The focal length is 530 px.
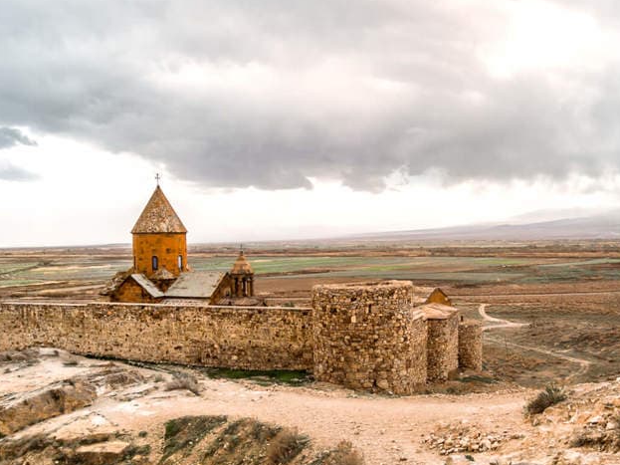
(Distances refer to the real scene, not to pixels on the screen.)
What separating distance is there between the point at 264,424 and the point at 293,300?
2870cm

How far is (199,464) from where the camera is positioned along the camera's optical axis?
943 centimetres

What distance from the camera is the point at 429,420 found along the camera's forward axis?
32.5ft

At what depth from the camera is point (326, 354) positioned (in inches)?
555

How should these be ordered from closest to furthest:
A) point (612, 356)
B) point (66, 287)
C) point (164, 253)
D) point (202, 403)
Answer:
1. point (202, 403)
2. point (612, 356)
3. point (164, 253)
4. point (66, 287)

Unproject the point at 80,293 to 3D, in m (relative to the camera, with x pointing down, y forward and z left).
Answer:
(5.82, 51.96, 20.15)

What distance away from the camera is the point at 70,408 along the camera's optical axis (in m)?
12.8

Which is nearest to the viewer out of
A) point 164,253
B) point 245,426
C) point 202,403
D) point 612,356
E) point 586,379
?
point 245,426

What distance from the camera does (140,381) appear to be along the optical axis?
14.3 m

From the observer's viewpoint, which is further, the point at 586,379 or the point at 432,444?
the point at 586,379

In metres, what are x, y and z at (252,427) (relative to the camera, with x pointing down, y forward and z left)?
(3.64, 9.88, 1.00)

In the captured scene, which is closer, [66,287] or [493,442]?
[493,442]

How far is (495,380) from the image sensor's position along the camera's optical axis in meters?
15.0

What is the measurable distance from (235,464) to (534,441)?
4.97 m

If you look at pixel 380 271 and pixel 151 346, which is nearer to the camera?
pixel 151 346

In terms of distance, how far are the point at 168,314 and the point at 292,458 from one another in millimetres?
10432

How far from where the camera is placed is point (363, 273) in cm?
6843

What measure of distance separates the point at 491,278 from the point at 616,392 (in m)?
49.2

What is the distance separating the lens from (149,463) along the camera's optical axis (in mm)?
9887

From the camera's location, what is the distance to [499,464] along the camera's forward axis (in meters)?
6.69

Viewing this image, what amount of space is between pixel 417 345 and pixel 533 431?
5.85 m

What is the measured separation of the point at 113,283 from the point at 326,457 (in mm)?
19833

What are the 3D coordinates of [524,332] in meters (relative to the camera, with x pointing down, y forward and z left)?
(4.99, 24.66, -10.67)
